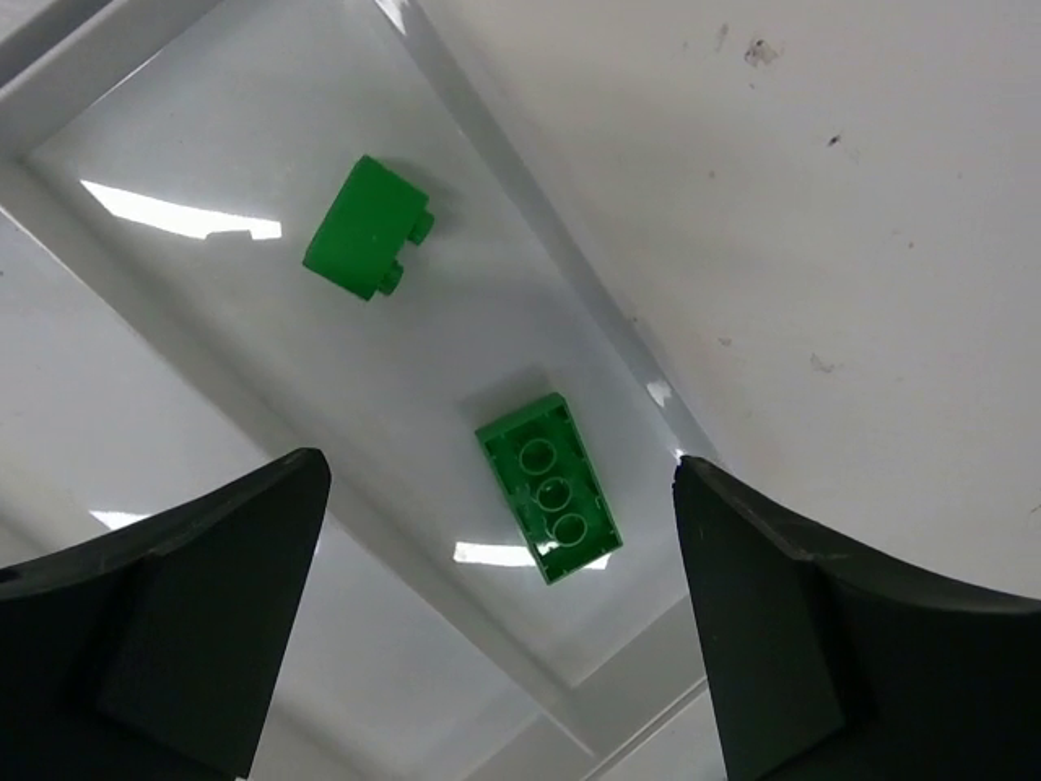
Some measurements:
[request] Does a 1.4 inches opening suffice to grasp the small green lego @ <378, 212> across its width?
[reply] yes
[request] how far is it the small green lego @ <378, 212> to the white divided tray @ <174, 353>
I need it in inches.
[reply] 2.9 inches
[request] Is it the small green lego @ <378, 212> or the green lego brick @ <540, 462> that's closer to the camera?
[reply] the small green lego
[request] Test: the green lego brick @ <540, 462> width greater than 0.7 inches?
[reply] yes
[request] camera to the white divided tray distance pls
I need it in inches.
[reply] 7.1 inches
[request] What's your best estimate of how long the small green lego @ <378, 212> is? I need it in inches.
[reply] 1.2 inches
